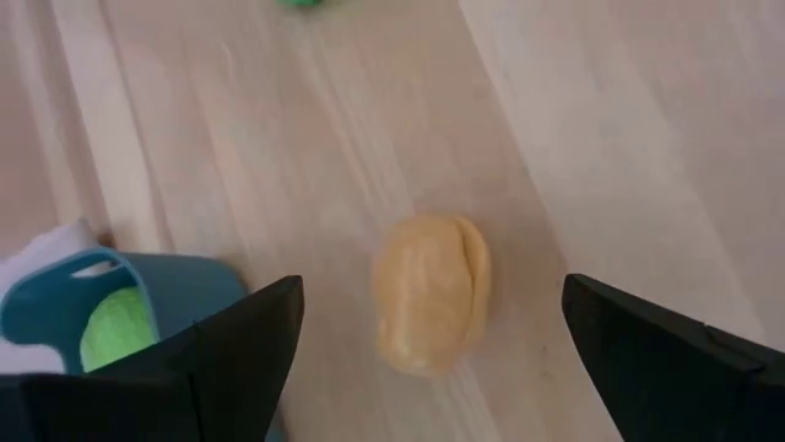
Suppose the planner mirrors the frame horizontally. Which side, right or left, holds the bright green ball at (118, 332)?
right
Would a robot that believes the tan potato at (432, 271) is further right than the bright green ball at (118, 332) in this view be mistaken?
no
